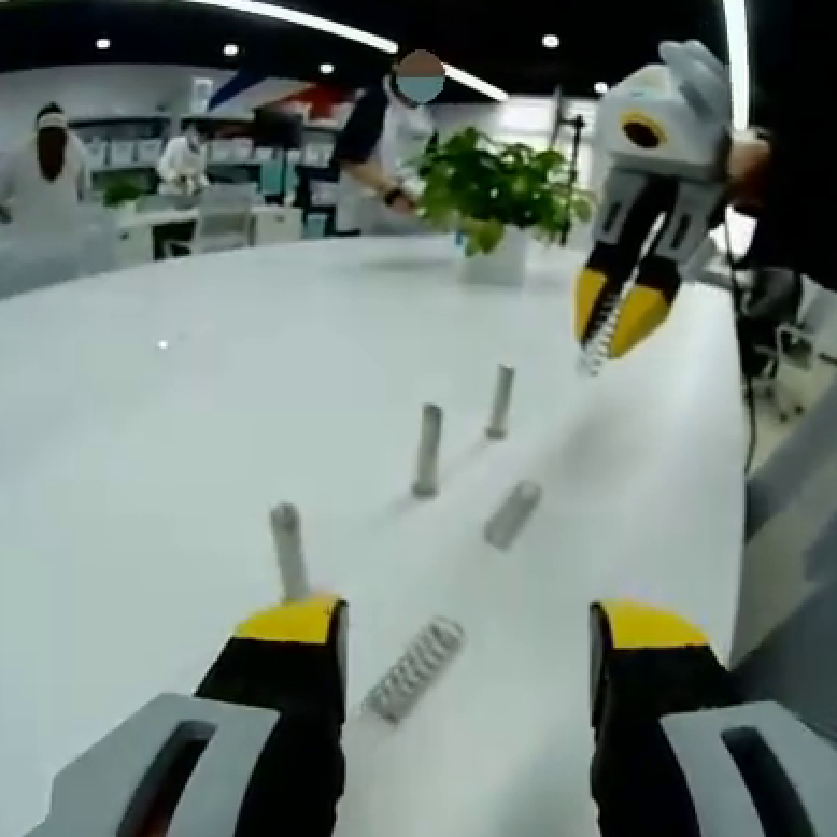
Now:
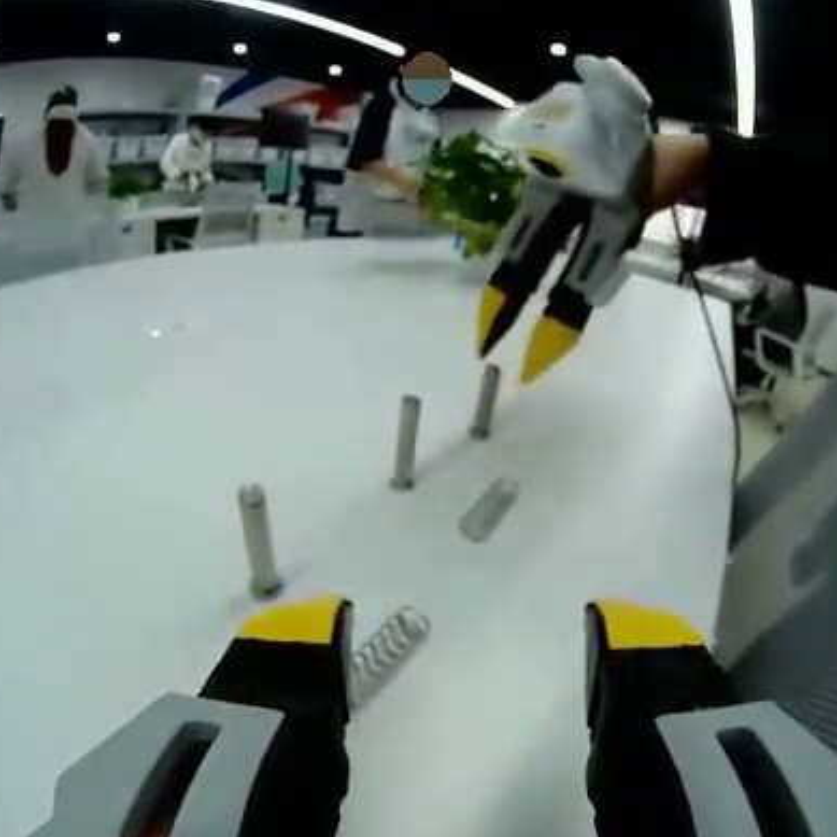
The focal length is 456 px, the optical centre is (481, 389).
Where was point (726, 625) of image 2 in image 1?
[741, 626]
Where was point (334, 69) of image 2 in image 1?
[326, 68]
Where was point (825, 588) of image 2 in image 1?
[834, 585]
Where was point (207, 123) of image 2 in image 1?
[201, 126]
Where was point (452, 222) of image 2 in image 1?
[455, 219]
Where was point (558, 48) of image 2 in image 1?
[550, 40]
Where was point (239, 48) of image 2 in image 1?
[230, 50]
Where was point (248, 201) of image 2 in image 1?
[244, 202]
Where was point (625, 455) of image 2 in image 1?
[639, 454]
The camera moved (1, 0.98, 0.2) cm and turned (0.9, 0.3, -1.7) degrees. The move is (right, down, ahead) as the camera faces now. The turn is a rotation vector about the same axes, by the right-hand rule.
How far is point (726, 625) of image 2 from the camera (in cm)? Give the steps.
In image 1: (741, 626)
Lens distortion: too large to triangulate
Depth ≈ 23.5 cm
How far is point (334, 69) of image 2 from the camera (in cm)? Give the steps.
In image 1: (326, 68)
Lens distortion: too large to triangulate
Depth ≈ 381.5 cm
